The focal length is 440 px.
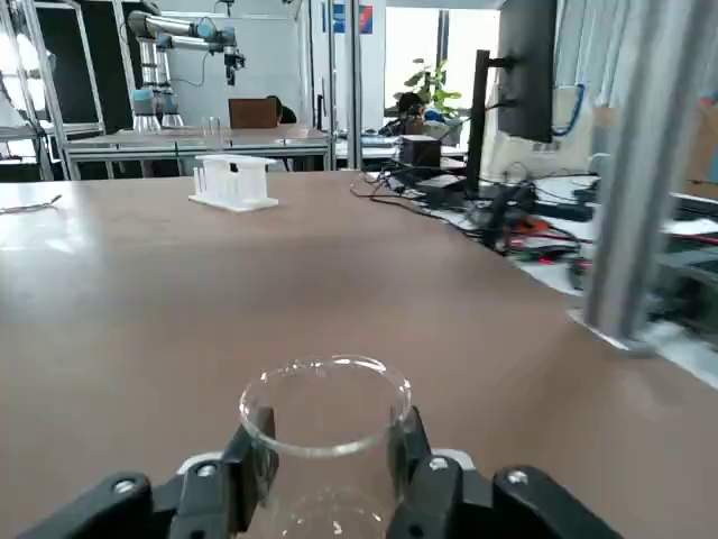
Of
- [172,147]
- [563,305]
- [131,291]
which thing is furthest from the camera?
[172,147]

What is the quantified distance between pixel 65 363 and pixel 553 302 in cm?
46.0

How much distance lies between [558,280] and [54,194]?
3.791 ft

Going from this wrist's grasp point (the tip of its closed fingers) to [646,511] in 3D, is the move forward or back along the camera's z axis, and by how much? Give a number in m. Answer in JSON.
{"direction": "forward", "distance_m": 0.064}

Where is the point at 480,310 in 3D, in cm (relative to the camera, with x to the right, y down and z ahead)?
(12.2, 4.0, 44.2)

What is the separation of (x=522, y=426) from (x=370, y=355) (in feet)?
0.43

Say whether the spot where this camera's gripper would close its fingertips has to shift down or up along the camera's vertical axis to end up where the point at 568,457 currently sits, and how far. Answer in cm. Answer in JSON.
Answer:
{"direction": "down", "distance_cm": 5.5}

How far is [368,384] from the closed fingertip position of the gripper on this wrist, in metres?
0.02

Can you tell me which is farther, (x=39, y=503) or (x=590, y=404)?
(x=590, y=404)

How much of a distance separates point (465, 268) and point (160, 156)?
1782 millimetres

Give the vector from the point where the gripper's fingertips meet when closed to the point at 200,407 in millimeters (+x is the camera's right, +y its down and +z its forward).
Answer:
(-102, 39, 144)

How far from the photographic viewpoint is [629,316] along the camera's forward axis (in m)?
0.36

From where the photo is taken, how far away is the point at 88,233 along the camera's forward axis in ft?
2.41

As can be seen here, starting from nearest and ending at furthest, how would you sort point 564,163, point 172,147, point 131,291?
1. point 131,291
2. point 564,163
3. point 172,147

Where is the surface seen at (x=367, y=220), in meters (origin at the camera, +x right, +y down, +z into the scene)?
(0.013, -0.094, 0.808)

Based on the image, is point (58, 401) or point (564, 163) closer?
point (58, 401)

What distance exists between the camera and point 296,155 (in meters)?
2.03

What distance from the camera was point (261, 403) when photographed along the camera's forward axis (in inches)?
5.66

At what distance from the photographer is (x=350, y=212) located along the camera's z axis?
0.88m

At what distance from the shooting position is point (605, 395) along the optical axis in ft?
1.01

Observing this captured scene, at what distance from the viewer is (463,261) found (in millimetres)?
588

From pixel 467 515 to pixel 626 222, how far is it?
33.1 centimetres

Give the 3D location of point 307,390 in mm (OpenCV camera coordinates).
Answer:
(-19, 42, 154)

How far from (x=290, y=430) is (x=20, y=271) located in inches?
23.09

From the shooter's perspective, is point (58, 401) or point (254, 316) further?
point (254, 316)

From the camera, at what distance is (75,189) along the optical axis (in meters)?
1.15

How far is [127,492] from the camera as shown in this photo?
0.322 ft
